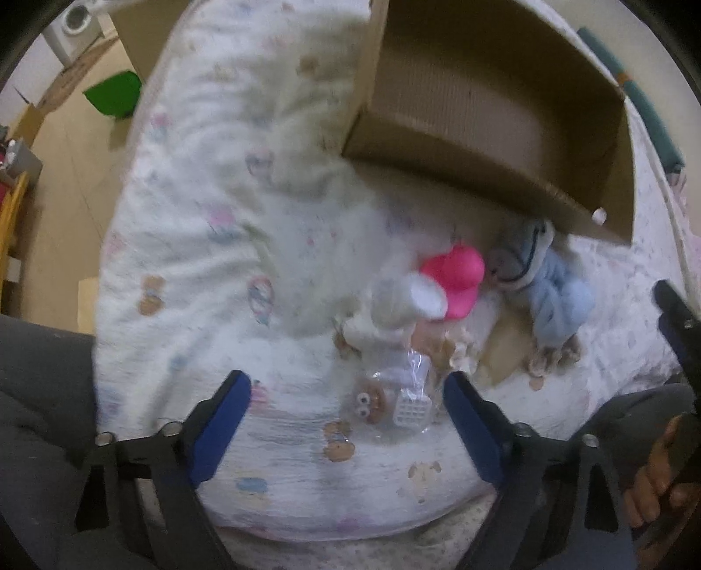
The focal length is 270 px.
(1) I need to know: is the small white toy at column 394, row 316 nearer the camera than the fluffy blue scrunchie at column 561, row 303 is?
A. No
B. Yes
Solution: B
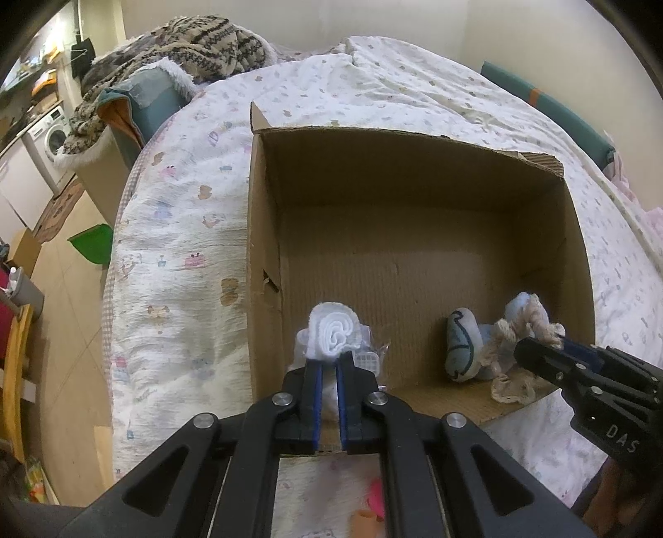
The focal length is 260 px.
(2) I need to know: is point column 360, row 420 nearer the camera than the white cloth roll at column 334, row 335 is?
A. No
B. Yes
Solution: B
